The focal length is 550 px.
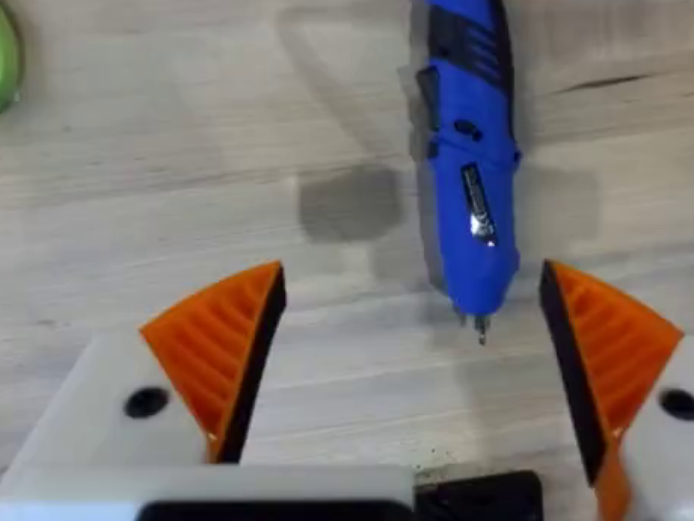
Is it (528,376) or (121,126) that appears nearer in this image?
(121,126)

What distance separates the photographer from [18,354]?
391 mm

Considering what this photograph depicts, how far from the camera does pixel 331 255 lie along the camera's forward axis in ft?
1.202

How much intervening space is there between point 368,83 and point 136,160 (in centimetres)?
14.9

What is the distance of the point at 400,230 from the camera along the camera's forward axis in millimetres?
360

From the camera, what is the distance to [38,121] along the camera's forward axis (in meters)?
0.346

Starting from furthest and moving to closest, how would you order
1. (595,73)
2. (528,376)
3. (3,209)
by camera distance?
1. (528,376)
2. (3,209)
3. (595,73)

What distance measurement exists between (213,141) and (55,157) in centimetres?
9.5

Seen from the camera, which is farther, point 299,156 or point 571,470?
point 571,470

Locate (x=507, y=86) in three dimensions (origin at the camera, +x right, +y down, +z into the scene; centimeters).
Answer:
(9.0, -9.7, 29.9)

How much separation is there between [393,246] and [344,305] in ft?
0.172

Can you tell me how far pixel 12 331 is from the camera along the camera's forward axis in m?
0.386

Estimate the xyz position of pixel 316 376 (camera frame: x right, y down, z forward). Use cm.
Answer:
(-2.1, 8.2, 39.3)

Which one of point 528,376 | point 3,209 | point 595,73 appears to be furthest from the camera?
point 528,376

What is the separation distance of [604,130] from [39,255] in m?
0.367

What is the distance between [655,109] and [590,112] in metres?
0.043

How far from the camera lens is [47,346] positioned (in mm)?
389

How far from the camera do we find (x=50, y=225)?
364 mm

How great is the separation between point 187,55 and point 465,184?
178mm

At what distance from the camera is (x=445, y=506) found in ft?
1.339

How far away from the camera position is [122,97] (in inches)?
13.39

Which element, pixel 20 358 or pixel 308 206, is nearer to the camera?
pixel 308 206

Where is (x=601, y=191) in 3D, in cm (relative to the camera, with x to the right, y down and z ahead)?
(16.8, -4.6, 34.9)
